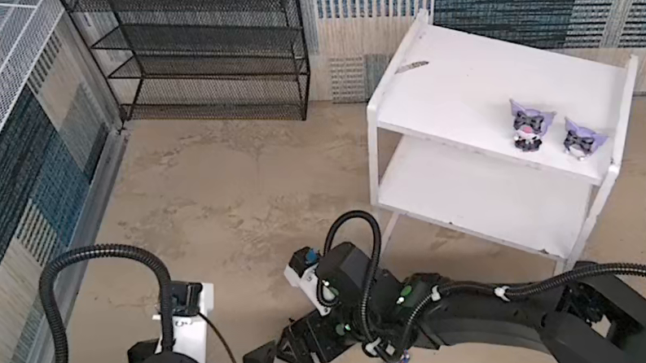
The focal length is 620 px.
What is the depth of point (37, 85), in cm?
101.2
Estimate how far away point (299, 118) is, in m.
1.110
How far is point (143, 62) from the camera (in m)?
1.155
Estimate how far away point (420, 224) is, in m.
0.875
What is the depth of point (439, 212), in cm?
87.1
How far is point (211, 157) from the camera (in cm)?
116.3
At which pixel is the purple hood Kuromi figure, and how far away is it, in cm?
(578, 142), 68.0 cm
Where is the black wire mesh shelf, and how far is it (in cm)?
(184, 37), 114.0 cm
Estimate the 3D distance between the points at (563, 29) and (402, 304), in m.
0.681
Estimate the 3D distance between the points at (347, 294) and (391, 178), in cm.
22.7
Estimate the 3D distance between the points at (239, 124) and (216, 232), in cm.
24.9
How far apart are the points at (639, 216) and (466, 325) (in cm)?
55.9
